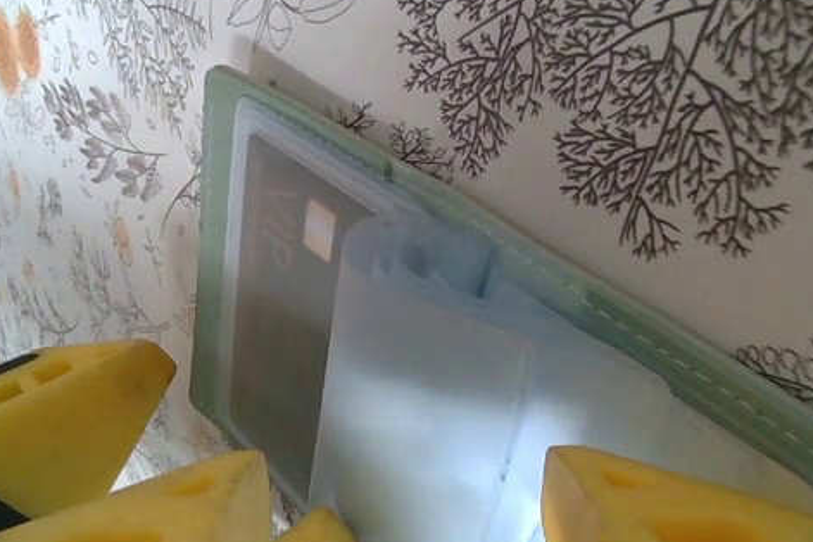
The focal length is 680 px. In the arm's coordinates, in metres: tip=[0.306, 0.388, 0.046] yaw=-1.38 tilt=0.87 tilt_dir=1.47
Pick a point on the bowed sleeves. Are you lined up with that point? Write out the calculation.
Bowed sleeves: pixel (428, 449)
Spot straight below the gripper: (491, 434)
Error right in the picture ≈ -0.012 m
Error up in the picture ≈ -0.007 m
Picture right, in the arm's axes = (cos(yaw), sin(yaw)) = (cos(-1.38), sin(-1.38)) = (0.190, -0.982)
Picture up, in the arm's axes = (-sin(yaw), cos(yaw)) = (0.982, 0.190)
Move = error right * picture right + error up * picture up = -0.012 * (0.190, -0.982) + (-0.007) * (0.982, 0.190) = (-0.009, 0.010) m
Target = tip + move = (0.306, 0.388) + (-0.009, 0.010) = (0.297, 0.398) m
Length of the move = sqrt((-0.009)^2 + 0.010^2) = 0.013 m
Lined up (within 0.02 m)? 0.013 < 0.02, so yes
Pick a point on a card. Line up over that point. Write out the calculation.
Card: pixel (275, 309)
Spot straight below the gripper: (491, 434)
Error right in the picture ≈ -0.072 m
Error up in the picture ≈ 0.001 m
Picture right, in the arm's axes = (cos(yaw), sin(yaw)) = (cos(-1.38), sin(-1.38)) = (0.190, -0.982)
Picture up, in the arm's axes = (-sin(yaw), cos(yaw)) = (0.982, 0.190)
Move = error right * picture right + error up * picture up = -0.072 * (0.190, -0.982) + 0.001 * (0.982, 0.190) = (-0.013, 0.071) m
Target = tip + move = (0.306, 0.388) + (-0.013, 0.071) = (0.293, 0.459) m
Length of the move = sqrt((-0.013)^2 + 0.071^2) = 0.072 m
Lined up already (within 0.02 m)? 0.072 >= 0.02, so no
